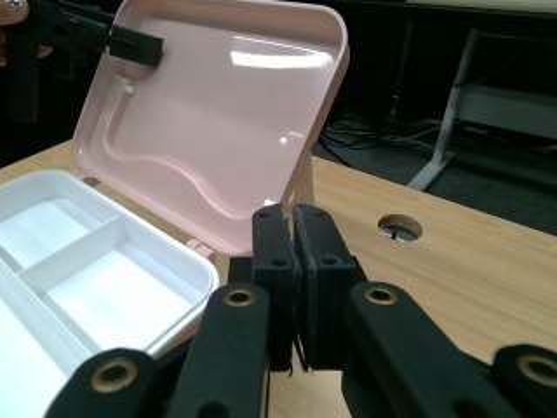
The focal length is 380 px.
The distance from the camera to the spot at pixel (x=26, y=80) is 0.292m.
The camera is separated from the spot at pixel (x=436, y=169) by 1.692m.
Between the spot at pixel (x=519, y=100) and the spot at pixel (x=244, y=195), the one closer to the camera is the spot at pixel (x=244, y=195).
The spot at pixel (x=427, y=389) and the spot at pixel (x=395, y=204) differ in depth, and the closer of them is the spot at pixel (x=427, y=389).
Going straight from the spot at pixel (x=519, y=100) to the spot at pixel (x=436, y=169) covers 0.394m.
